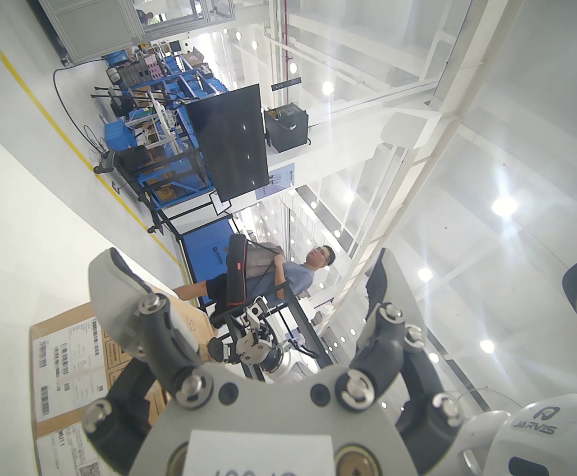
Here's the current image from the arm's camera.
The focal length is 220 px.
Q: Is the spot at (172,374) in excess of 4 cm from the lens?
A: Yes
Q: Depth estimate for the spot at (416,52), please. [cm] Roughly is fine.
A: Its depth is about 336 cm.
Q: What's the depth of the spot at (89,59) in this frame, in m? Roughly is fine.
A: Somewhere near 2.12 m.
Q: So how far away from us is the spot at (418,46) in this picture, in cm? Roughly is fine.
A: Roughly 328 cm from the viewpoint.
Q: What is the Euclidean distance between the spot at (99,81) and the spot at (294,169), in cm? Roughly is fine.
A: Straight line: 336 cm.
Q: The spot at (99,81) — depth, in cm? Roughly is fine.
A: Close to 299 cm.
